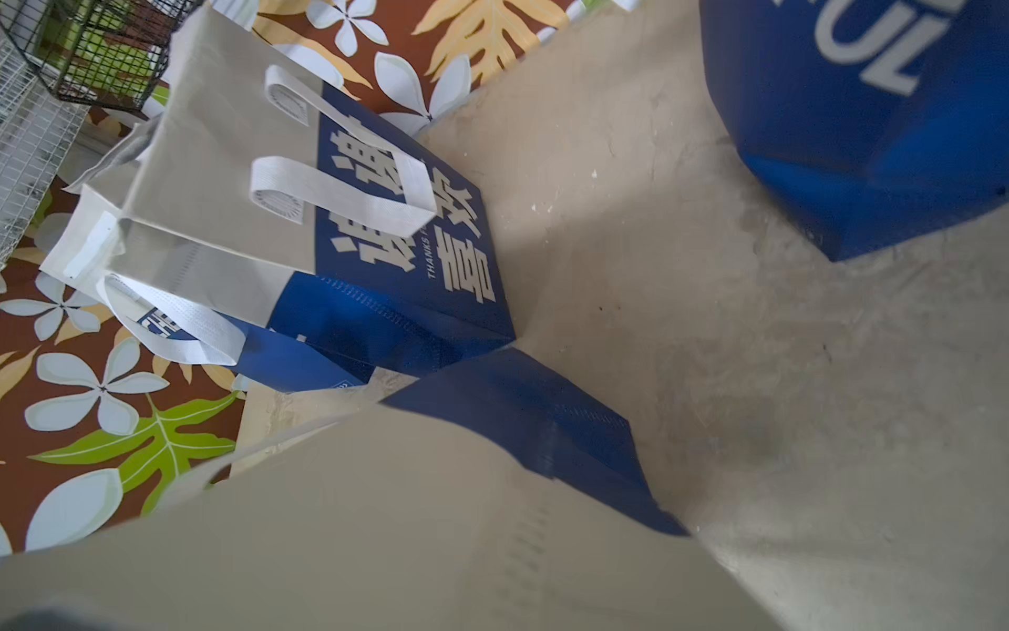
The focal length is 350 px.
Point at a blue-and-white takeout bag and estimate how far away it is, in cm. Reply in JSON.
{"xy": [313, 229], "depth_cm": 22.6}
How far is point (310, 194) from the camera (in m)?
0.22
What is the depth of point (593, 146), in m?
0.37
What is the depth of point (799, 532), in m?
0.21
